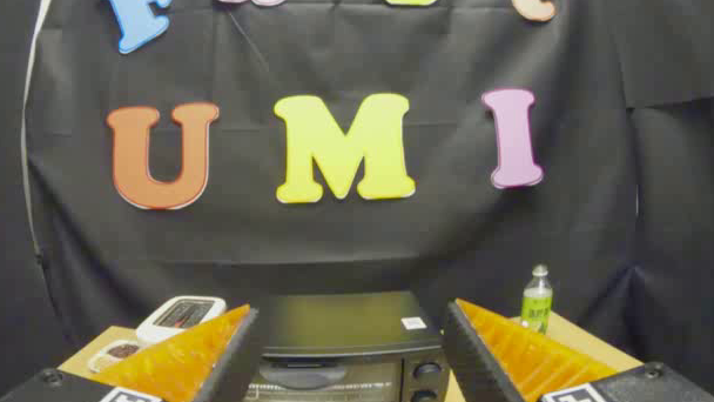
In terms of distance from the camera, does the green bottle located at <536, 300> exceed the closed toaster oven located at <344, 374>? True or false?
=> true
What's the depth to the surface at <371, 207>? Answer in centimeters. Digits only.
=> 98.8
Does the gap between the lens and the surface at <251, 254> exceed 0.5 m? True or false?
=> true
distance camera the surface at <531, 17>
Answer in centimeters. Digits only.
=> 106.1
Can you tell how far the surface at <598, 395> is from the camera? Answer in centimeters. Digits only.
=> 6.7
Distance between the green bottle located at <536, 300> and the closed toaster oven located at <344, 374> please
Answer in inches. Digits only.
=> 17.3
